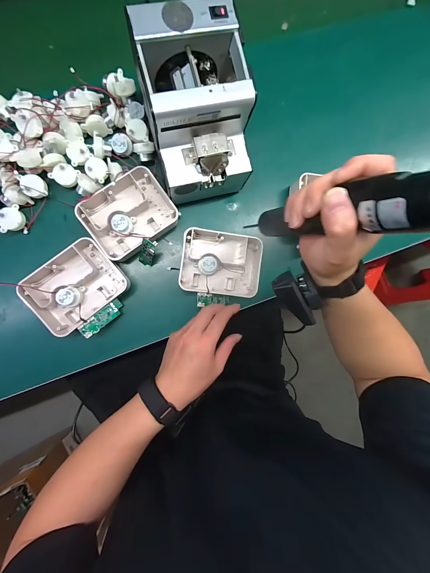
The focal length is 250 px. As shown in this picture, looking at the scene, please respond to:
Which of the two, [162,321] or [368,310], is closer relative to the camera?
[368,310]

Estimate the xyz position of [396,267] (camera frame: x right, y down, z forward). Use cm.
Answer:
(92.5, -9.9, 125.4)

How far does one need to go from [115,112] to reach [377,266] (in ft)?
2.476

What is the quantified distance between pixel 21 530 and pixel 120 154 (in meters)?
0.506

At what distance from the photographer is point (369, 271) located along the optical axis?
0.732 m

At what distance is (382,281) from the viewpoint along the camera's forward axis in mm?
1088

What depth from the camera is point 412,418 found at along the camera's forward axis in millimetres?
263

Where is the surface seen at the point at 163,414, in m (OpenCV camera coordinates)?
(-0.064, 0.160, 0.308)

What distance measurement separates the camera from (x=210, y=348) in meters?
0.318

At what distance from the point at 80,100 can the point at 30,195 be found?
0.157 meters

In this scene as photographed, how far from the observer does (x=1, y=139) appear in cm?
33.9

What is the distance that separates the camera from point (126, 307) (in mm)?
417

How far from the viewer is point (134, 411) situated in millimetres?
323

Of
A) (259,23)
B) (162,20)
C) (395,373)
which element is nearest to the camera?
(162,20)

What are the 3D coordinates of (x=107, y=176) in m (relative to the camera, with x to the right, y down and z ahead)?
(-0.168, -0.171, 0.384)

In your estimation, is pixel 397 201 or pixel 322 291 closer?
pixel 397 201

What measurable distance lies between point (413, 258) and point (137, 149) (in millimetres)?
1357

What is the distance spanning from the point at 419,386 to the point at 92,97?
0.609 metres

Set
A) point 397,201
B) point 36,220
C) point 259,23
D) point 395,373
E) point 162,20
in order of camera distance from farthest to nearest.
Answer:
point 259,23, point 36,220, point 395,373, point 162,20, point 397,201

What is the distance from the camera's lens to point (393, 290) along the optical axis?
104.1cm

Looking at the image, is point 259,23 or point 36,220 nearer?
point 36,220

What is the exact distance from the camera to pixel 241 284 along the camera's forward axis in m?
0.438

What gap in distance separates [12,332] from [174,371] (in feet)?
0.898
